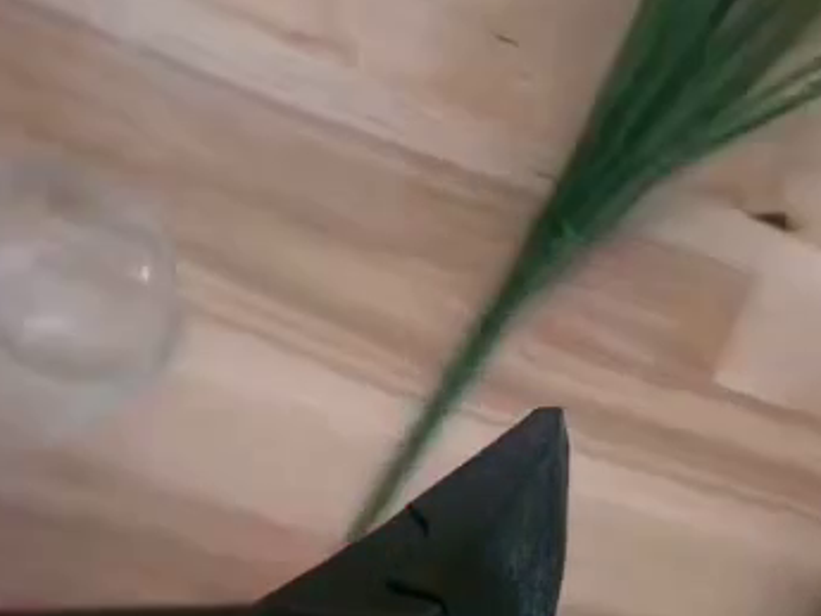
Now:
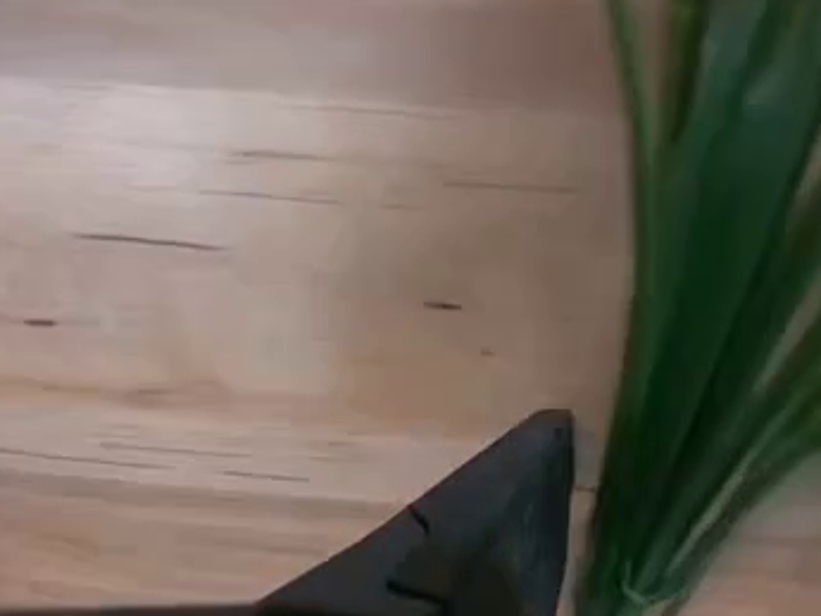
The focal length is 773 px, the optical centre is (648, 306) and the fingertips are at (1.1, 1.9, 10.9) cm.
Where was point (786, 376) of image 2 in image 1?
[689, 121]
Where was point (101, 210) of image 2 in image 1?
out of view
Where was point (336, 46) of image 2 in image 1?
out of view
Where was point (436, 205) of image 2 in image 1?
out of view
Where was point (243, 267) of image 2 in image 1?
out of view
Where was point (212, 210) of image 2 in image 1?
out of view
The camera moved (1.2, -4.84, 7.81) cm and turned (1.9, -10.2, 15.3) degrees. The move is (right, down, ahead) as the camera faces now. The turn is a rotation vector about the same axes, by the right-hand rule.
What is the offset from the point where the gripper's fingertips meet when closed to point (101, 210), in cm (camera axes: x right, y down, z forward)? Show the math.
In image 1: out of view, so can't triangulate
Depth by eye ~ 10.0 cm
Right of the camera = (x - centre x) * depth / focal length = (101 - 648) * 10.0 / 773 = -7.1 cm
Down from the camera = (y - centre y) * depth / focal length = (210 - 306) * 10.0 / 773 = -1.2 cm
From the fingertips = (right, down, depth) - fingertips = (-7.1, -1.2, 10.0) - (1.1, 1.9, 10.9) = (-8.2, -3.1, -0.9) cm
Is that point where the fingertips would close? no
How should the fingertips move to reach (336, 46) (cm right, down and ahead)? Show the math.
In image 1: out of view, so can't triangulate
Depth by eye ~ 9.3 cm
Right of the camera = (x - centre x) * depth / focal length = (336 - 648) * 9.3 / 773 = -3.8 cm
Down from the camera = (y - centre y) * depth / focal length = (46 - 306) * 9.3 / 773 = -3.1 cm
From the fingertips = (right, down, depth) - fingertips = (-3.8, -3.1, 9.3) - (1.1, 1.9, 10.9) = (-4.9, -5.0, -1.6) cm
Is that point where the fingertips would close? no
